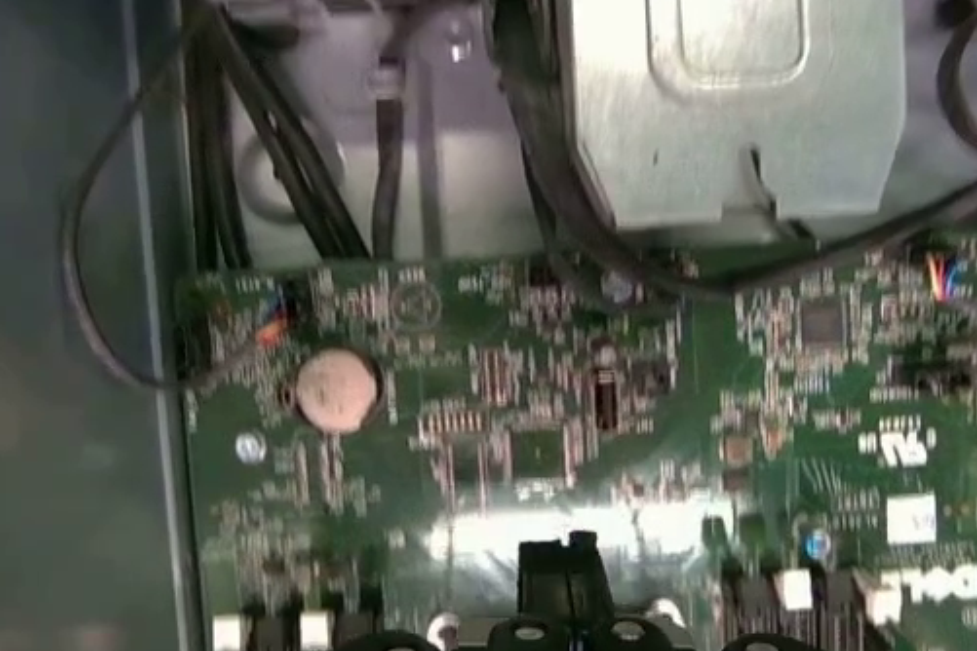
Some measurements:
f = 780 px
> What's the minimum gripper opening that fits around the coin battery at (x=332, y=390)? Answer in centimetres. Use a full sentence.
For the coin battery at (x=332, y=390), the width is 2 centimetres.
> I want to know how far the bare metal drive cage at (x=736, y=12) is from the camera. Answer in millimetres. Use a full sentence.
From where the picture was taken, the bare metal drive cage at (x=736, y=12) is about 110 millimetres away.
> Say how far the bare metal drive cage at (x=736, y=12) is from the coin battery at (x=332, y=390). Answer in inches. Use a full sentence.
The 3D distance between the bare metal drive cage at (x=736, y=12) and the coin battery at (x=332, y=390) comes to 5 inches.
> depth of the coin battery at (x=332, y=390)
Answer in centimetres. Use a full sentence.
Relative to the camera, the coin battery at (x=332, y=390) sits at a depth of 19 centimetres.
